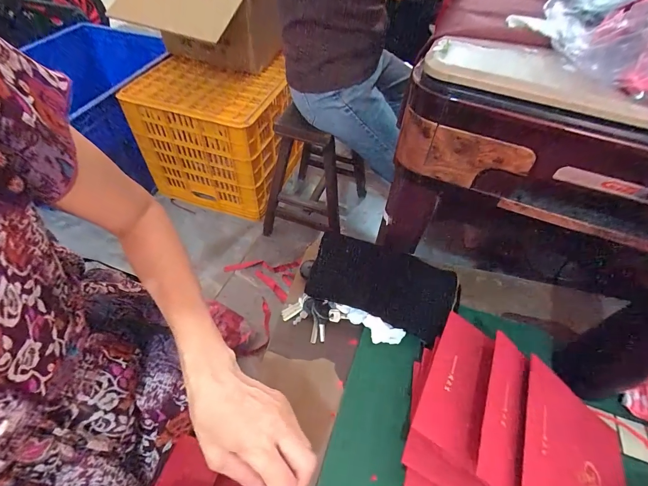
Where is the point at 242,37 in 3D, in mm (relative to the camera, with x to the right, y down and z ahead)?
(-294, -741, 1131)

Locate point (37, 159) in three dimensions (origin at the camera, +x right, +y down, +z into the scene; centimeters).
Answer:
(-21.7, -6.3, 23.7)

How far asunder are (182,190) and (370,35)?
0.81 m

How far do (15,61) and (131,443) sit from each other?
39.1 cm

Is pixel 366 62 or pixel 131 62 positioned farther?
pixel 131 62

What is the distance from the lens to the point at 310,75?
2.692ft

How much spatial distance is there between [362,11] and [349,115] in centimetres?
20.9

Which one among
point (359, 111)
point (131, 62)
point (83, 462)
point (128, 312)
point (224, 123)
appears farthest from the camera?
point (131, 62)

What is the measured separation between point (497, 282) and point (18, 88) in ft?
1.86

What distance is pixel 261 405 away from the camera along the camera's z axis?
0.892 feet

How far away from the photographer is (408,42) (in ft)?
2.56

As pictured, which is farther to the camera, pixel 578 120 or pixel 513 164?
pixel 513 164

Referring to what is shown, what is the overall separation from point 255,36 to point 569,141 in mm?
1122

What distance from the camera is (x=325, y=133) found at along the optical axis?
0.82m

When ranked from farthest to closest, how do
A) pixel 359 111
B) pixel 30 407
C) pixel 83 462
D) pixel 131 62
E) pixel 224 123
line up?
pixel 131 62 → pixel 224 123 → pixel 359 111 → pixel 83 462 → pixel 30 407

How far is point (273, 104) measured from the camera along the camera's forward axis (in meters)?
0.93

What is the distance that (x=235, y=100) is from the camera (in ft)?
3.18

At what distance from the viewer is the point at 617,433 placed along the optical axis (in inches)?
13.33

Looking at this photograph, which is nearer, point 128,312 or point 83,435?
point 83,435

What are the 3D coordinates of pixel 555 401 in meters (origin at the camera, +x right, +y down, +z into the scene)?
(0.224, 0.154, 0.304)

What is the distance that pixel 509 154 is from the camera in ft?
1.05

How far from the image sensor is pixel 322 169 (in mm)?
1201

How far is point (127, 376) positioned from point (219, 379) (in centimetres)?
15.8
